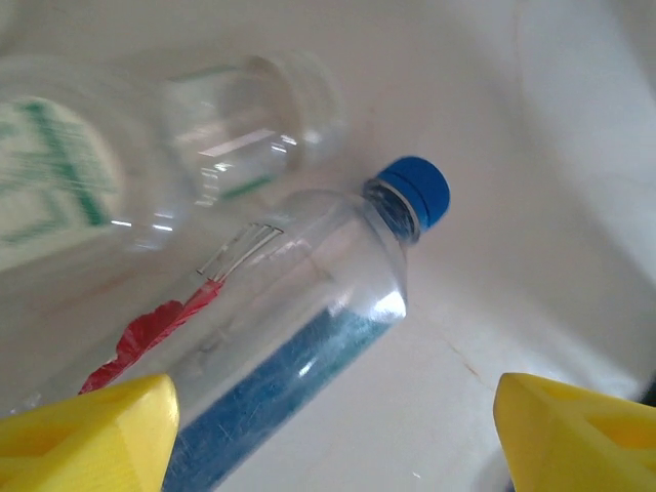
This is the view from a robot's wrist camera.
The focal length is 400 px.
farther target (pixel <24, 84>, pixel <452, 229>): pixel <452, 229>
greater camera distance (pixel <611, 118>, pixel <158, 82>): pixel <611, 118>
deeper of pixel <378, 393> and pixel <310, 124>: pixel <378, 393>
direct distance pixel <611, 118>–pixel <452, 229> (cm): 16.4
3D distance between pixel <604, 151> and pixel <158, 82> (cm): 27.7
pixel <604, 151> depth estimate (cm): 26.9
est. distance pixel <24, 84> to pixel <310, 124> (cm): 7.6
